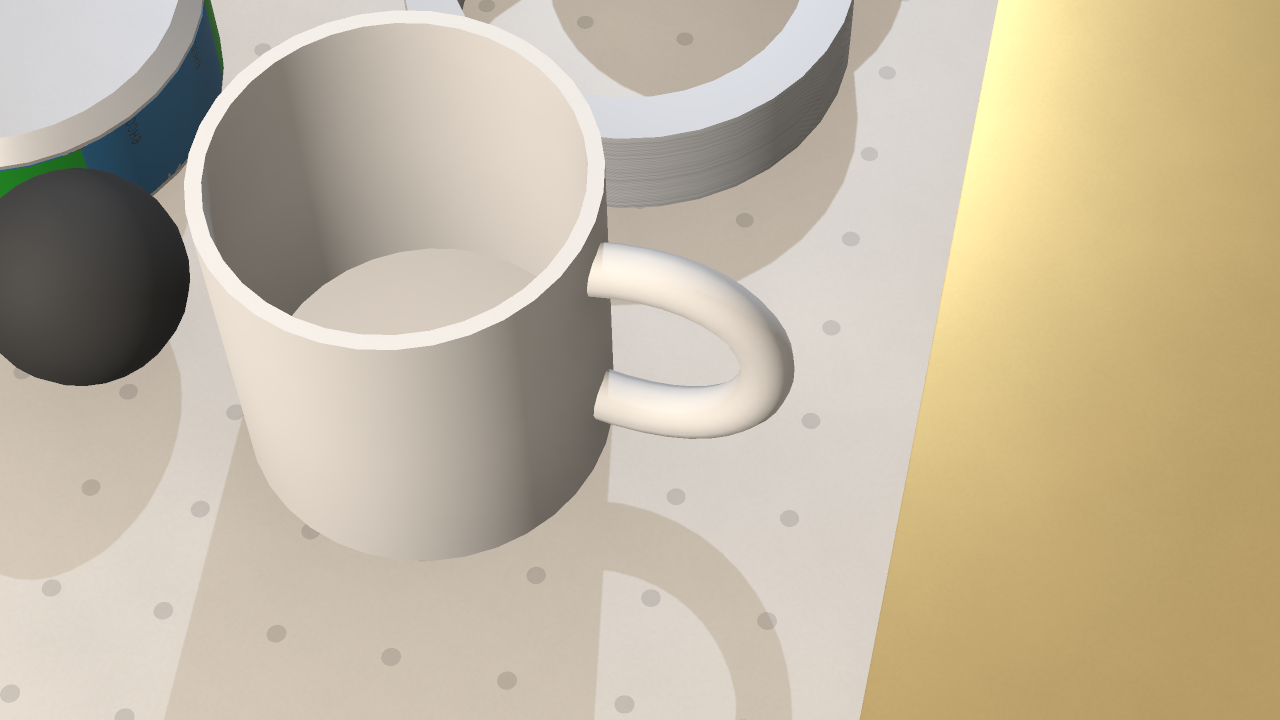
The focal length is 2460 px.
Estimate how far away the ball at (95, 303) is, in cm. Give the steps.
Physical size ≈ 4.2 cm
Endpoints: (95, 169), (95, 384)
Size in the image = 384 - 169 = 215 px
Depth = focal length * physical size / size in the image = 2460 * 4.2 / 215 = 48.1 cm
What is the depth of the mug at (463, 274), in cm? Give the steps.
Physical size ≈ 10.2 cm
Endpoints: (344, 19), (569, 498)
Size in the image = sqrt((569 - 344)^2 + (498 - 19)^2) = 529 px
Depth = focal length * physical size / size in the image = 2460 * 10.2 / 529 = 47.4 cm
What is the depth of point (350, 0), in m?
0.549
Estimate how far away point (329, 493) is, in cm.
45.9
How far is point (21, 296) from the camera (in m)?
0.464
